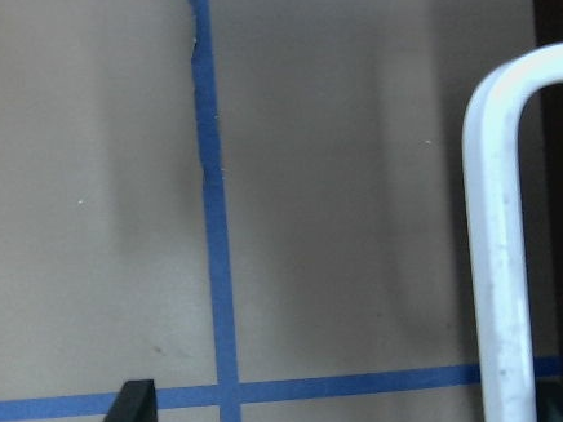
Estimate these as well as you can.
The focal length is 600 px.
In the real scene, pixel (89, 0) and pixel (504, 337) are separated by 219 mm, point to point.
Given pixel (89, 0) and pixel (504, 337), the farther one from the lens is pixel (89, 0).
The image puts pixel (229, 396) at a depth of 295 mm.
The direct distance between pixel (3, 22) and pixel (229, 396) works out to 201 mm.
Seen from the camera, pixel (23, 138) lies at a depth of 273 mm.
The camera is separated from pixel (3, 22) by 265 mm.
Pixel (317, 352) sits 297 mm from the camera.
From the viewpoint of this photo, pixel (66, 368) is 288 mm away.
